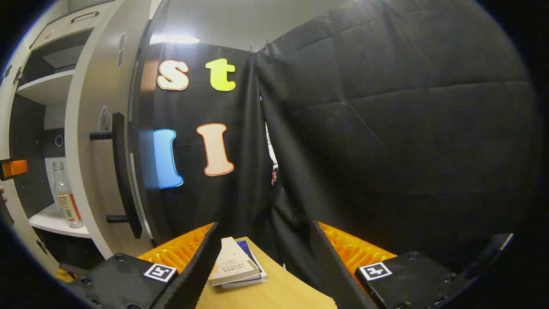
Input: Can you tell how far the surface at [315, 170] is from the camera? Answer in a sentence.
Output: From where the picture was taken, the surface at [315, 170] is about 33.0 inches away.
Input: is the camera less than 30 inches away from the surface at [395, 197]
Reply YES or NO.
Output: YES
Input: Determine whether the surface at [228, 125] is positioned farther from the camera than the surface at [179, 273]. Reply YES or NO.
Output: YES
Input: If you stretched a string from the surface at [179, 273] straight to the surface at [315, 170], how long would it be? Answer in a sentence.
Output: In the real scene, the surface at [179, 273] and the surface at [315, 170] are separated by 31.8 inches, point to point.
